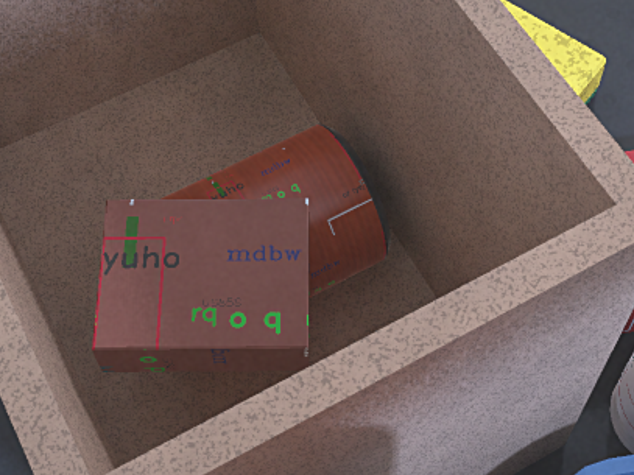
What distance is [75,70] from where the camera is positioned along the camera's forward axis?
0.601 meters

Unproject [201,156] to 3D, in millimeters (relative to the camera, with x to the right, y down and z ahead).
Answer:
(-62, -44, 615)

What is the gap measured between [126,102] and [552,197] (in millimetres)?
315

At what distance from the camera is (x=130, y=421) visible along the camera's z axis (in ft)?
1.794

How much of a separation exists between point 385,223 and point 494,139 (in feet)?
0.424

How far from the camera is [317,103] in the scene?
61.1cm

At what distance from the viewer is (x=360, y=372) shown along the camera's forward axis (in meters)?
0.323

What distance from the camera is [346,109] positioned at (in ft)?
1.853

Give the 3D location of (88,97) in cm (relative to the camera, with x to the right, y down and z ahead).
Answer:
(-12.6, -7.7, 62.4)

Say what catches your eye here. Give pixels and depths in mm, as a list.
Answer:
- box (203, 285): 468 mm

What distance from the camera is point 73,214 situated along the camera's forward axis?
60.1 cm

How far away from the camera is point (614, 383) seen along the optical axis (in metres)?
0.551

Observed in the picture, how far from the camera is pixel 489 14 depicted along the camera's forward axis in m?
0.382
